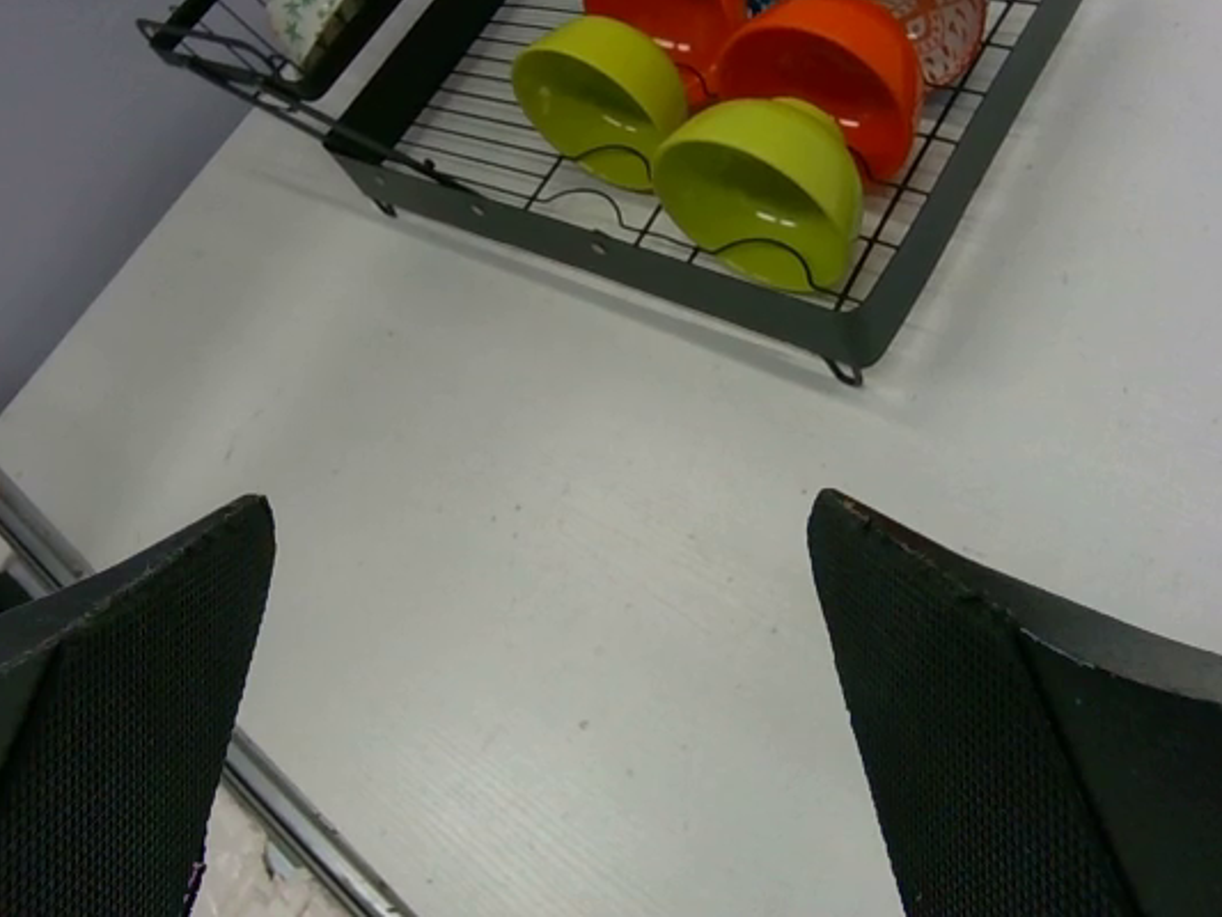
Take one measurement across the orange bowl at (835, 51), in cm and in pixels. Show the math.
Actual size ≈ 9.2 cm
Opposite edges: (748, 23), (918, 114)
Size in the image = √((918 − 748)² + (114 − 23)²) = 193 px
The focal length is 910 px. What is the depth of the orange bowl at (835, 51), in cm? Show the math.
Distance = focal length × actual size ÷ size in the image = 910 × 9.2 ÷ 193 = 43.4 cm
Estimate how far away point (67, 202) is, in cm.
77.4
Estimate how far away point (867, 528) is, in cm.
12.3
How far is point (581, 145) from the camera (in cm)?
57.2
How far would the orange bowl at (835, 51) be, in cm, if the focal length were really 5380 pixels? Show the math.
Distance = focal length × actual size ÷ size in the image = 5380 × 9.2 ÷ 193 = 256.5 cm
